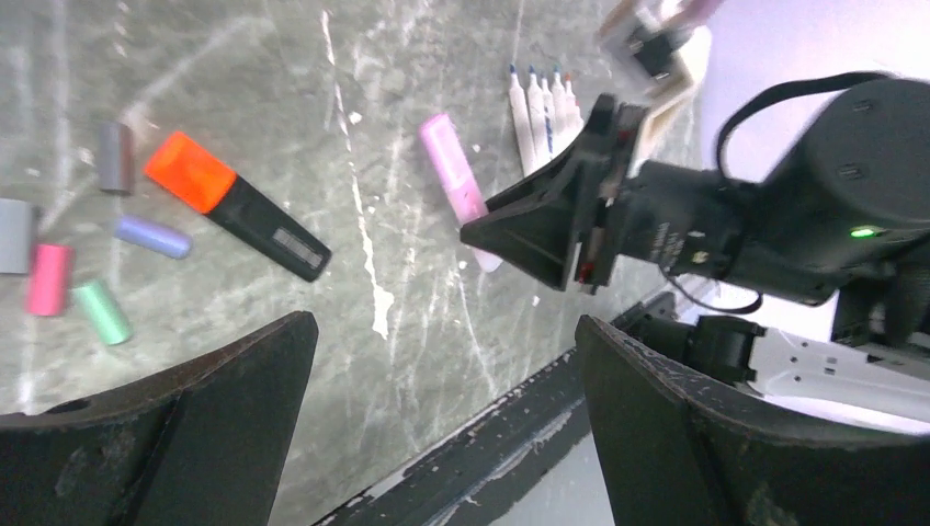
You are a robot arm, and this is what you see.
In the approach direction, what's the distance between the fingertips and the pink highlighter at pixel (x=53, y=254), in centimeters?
I'd say 4.9 centimeters.
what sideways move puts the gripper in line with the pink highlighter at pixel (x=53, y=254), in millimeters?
172 millimeters to the left.
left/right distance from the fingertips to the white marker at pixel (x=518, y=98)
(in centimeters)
It's 5.0 centimeters to the right.
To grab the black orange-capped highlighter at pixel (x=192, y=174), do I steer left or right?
Going by the photo, left.
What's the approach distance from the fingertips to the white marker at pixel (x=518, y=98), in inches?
Roughly 11.3 inches ahead of the tips.
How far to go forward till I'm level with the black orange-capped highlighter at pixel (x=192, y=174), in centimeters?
9.8 centimeters more.
